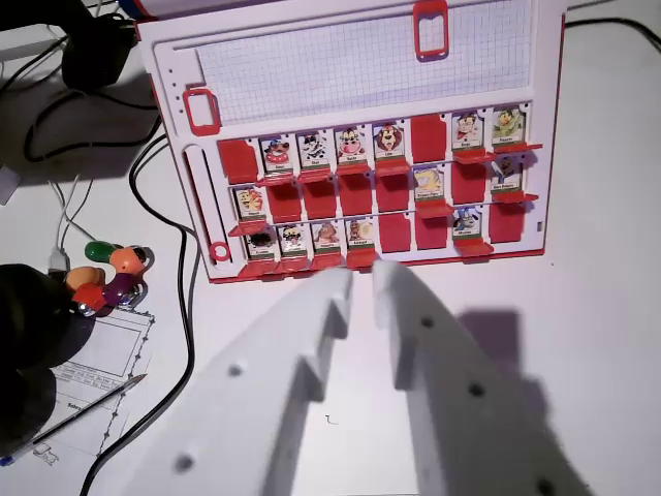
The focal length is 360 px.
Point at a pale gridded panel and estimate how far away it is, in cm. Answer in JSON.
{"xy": [350, 58], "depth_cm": 27.0}
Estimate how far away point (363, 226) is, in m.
0.323
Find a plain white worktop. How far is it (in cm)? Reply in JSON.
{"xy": [609, 310], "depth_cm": 29.7}
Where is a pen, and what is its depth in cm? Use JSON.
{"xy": [87, 408], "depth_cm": 31.8}
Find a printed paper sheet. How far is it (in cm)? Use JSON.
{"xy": [98, 358], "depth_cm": 33.5}
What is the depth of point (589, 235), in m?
0.325
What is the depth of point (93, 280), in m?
0.353
